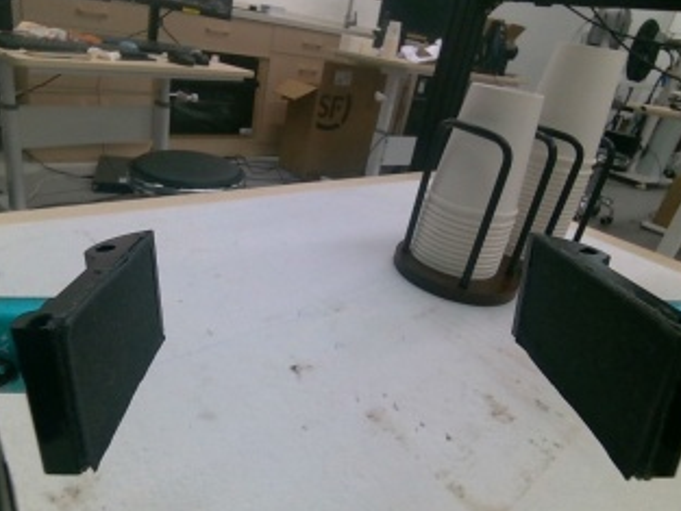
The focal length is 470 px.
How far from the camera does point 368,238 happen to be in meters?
0.468

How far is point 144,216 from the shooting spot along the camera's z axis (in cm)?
41.8

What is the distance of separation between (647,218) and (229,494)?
383.0cm

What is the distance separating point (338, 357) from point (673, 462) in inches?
8.78

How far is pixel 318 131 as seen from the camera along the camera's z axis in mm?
2716

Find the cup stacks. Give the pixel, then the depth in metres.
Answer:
(484, 183), 0.367 metres

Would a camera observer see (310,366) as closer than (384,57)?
Yes

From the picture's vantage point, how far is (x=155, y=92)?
1.923 meters

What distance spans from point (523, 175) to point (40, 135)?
184.2cm

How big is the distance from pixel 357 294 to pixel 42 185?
2.158 meters

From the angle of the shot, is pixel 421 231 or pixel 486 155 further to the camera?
pixel 421 231

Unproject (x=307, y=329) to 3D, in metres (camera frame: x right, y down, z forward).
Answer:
(-0.022, 0.048, 0.309)

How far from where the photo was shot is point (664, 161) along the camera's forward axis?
12.986 feet

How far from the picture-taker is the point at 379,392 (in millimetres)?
268

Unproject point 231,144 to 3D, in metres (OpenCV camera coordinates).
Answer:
(-0.692, -0.703, 2.941)

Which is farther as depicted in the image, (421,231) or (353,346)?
(421,231)

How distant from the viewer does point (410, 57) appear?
8.502 ft

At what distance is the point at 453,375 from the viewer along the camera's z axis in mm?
297
